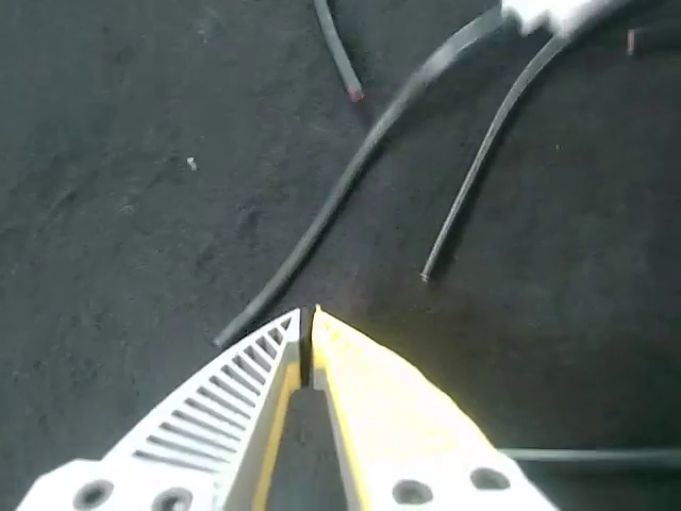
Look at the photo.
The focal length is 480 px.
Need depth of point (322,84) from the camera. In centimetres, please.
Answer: 14.9 cm
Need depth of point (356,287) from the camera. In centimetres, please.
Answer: 13.9 cm
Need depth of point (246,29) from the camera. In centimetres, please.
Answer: 15.8 cm
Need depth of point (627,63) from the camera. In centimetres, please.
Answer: 13.0 cm
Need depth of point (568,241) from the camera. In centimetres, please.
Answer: 12.8 cm
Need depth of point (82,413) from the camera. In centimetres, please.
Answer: 15.5 cm
